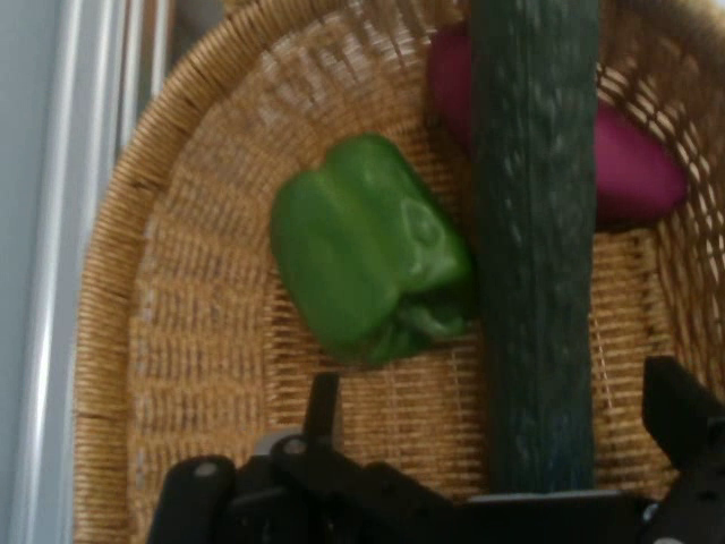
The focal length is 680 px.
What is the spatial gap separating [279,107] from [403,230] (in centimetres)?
9.0

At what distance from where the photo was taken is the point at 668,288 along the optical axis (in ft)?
0.800

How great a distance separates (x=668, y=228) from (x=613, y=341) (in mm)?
45

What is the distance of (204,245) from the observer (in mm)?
288

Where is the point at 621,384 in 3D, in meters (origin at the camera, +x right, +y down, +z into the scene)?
(0.092, 0.040, 0.245)

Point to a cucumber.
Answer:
(532, 260)

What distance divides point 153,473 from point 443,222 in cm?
14.7

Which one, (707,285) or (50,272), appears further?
(50,272)

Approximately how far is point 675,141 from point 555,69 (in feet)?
0.284

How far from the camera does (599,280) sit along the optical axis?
0.254 meters

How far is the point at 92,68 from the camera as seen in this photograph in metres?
0.340

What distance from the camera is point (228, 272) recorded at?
0.291m

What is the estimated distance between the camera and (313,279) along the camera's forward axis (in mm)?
247

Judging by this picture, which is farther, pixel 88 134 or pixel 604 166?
pixel 88 134

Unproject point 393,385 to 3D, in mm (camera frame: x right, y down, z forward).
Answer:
(12, 45, 270)

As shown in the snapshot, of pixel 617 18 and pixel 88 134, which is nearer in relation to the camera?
pixel 617 18

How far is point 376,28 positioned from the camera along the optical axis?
271mm

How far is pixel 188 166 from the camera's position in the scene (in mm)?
280
